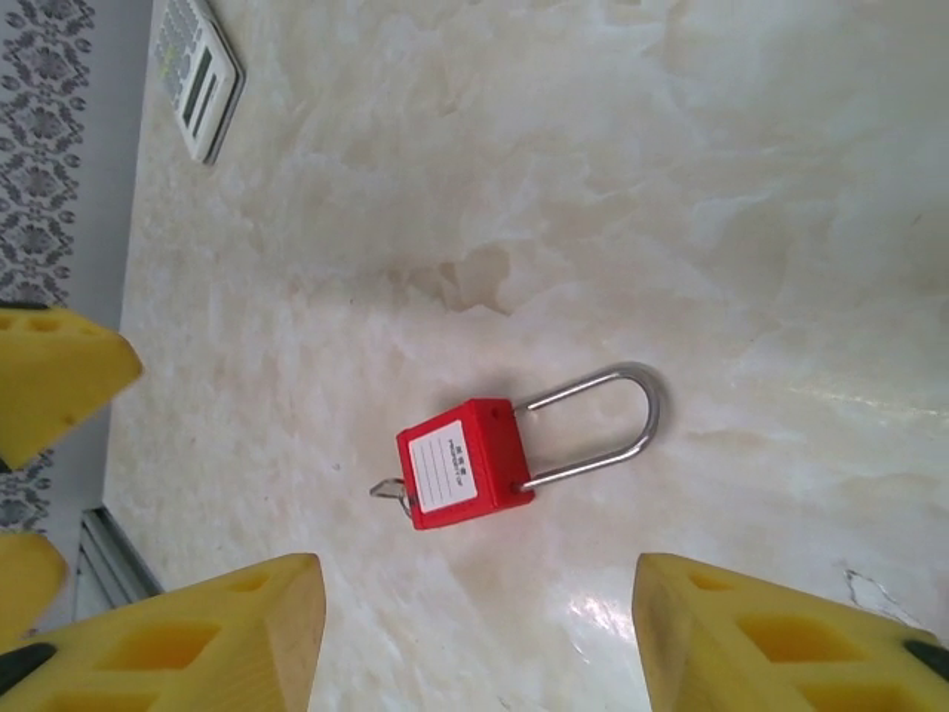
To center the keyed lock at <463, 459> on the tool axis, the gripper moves 0.4 centimeters left and 4.6 centimeters down.
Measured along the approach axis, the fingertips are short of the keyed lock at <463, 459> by 10.0 centimeters.
